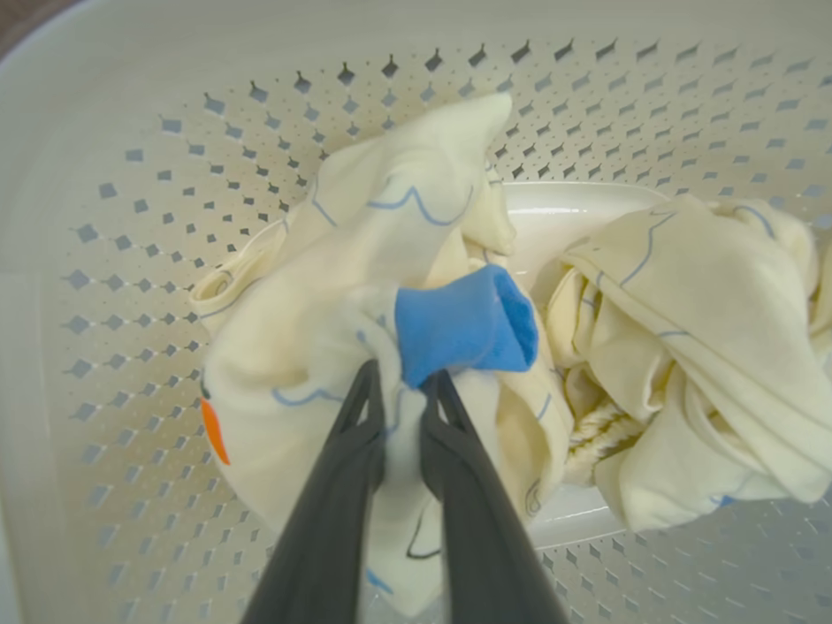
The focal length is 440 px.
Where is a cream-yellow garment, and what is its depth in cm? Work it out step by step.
Position in the image: (703, 316)
Opposite edges: (749, 200), (788, 496)
Span in pixels = sqrt((788 - 749)**2 + (496 - 200)**2) = 299 px
Real span ~ 9.6 cm
Depth = focal length * real span / span in pixels = 440 * 9.6 / 299 = 14.1 cm
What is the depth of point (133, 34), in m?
0.08
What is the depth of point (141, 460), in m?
0.14
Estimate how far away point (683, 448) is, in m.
0.13
